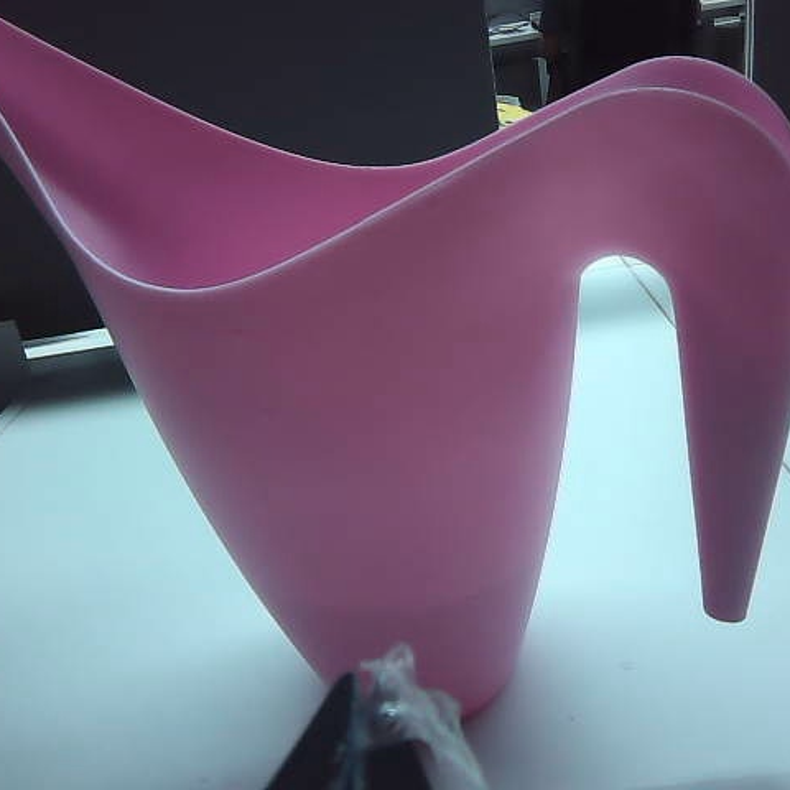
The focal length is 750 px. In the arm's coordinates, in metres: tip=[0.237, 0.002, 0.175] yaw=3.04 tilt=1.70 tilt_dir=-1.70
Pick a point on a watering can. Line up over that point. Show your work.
Watering can: pixel (395, 428)
Where the gripper would land: below the image
Error right in the image ≈ -0.005 m
Error up in the image ≈ 0.094 m
Image right, in the arm's axes = (cos(yaw), sin(yaw)) = (cos(3.04), sin(3.04)) = (-0.995, 0.101)
Image up, in the arm's axes = (-sin(yaw), cos(yaw)) = (-0.101, -0.995)
Move = error right × image right + error up × image up = -0.005 × (-0.995, 0.101) + 0.094 × (-0.101, -0.995) = (-0.005, -0.094) m
Goal = tip + move = (0.237, 0.002) + (-0.005, -0.094) = (0.232, -0.092) m
Length of the move = √((-0.005)² + (-0.094)²) = 0.094 m
Lined up to begin with (within 0.02 m)? 0.094 ≥ 0.02, so no
